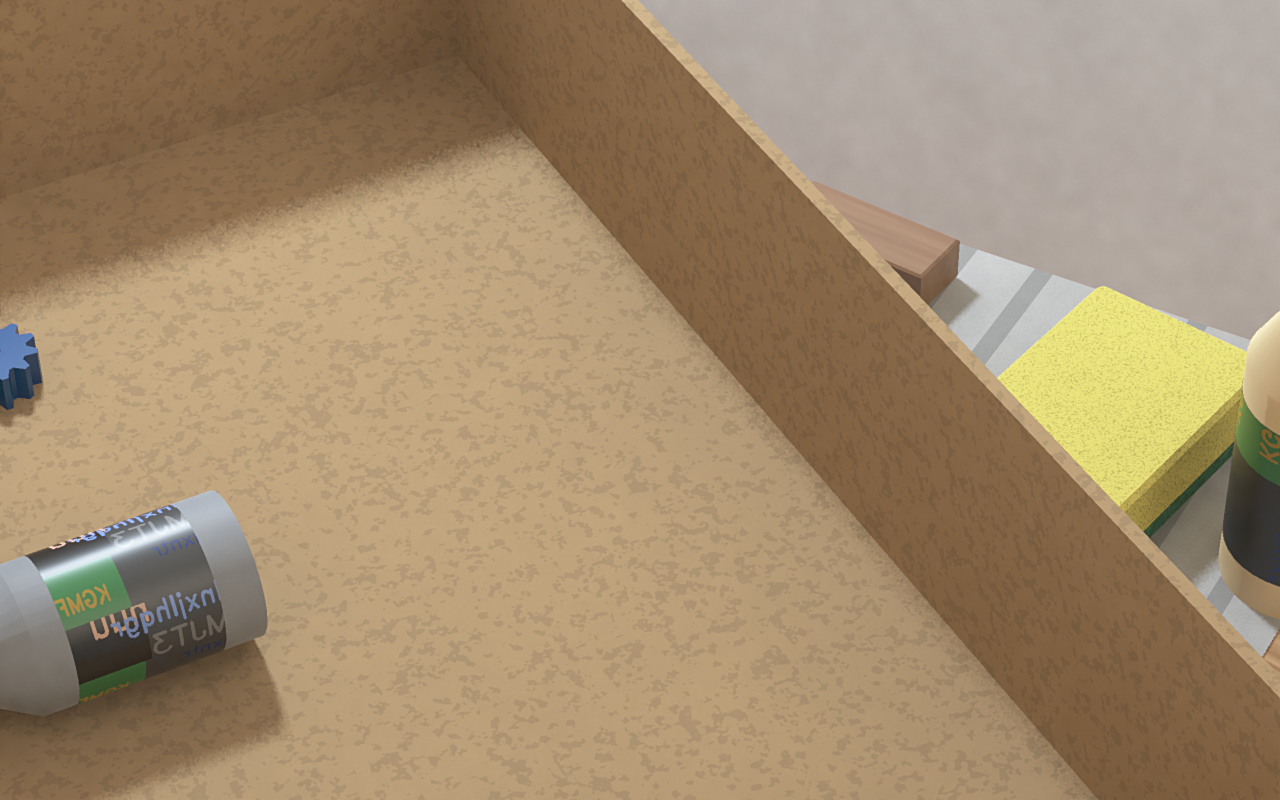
Who is nearer to the camera, point column 1244, row 735 or point column 641, row 375?
A: point column 1244, row 735
B: point column 641, row 375
A: point column 1244, row 735
Tell me if point column 915, row 667 is nearer to the camera than 0.7 m.
A: Yes
B: No
B: No
At what distance from the camera does point column 875, row 198 appear?
A: 0.98 m
B: 1.83 m
B: 1.83 m
